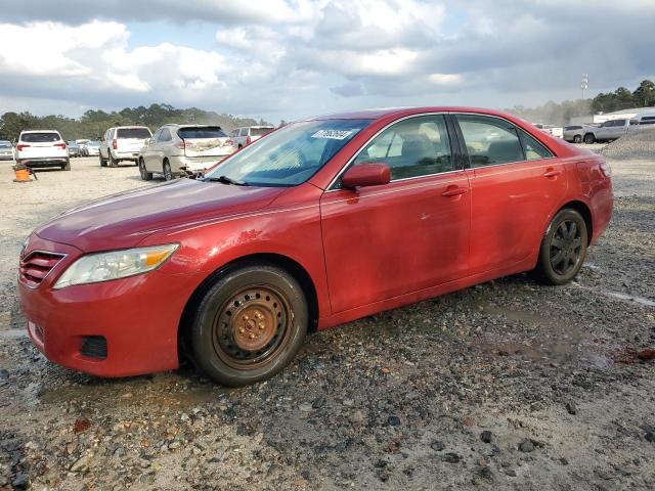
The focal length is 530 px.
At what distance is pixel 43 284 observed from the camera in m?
2.77

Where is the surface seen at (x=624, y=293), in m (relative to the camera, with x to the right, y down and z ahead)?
(2.53, 0.40, 4.46)

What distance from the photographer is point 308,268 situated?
3113mm

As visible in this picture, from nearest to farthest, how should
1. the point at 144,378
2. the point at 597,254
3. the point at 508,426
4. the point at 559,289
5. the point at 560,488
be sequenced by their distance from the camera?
the point at 560,488 < the point at 508,426 < the point at 144,378 < the point at 559,289 < the point at 597,254

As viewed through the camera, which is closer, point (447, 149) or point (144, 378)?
point (144, 378)

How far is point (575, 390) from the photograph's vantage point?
293 centimetres

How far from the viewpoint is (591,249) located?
19.8ft

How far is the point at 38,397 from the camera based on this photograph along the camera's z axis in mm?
3021

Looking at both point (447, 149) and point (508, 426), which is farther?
point (447, 149)

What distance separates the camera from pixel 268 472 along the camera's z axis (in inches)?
91.6

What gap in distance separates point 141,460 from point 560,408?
2109 millimetres

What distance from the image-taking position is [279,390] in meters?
3.04

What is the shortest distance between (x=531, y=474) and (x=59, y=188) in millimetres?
15521

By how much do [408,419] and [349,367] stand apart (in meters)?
0.67

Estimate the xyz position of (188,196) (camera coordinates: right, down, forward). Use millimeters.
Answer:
(-872, -306, 3301)

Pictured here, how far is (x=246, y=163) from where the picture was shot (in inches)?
158

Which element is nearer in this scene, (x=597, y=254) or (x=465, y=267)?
(x=465, y=267)

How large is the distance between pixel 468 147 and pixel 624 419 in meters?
2.12

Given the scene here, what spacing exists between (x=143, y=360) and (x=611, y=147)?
24.4 meters

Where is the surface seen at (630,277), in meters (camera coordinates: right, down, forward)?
(2.82, 0.30, 4.88)

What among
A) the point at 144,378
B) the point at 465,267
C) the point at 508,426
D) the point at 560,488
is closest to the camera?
the point at 560,488

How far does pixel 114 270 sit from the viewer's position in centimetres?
268

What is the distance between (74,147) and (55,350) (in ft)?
165
